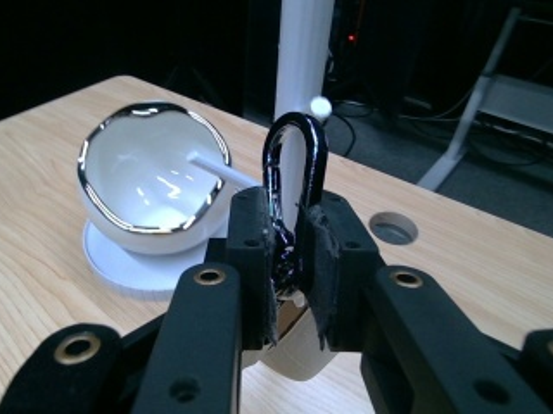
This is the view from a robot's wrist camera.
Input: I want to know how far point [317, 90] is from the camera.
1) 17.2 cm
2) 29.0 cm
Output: 1
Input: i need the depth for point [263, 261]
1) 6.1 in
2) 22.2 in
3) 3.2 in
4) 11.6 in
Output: 3
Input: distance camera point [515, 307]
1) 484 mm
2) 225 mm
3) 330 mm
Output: 3
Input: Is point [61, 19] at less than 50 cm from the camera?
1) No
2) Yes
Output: 1
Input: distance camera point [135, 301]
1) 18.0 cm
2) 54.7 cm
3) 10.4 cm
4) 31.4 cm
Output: 4
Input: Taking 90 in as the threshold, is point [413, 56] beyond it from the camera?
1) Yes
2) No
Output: 2
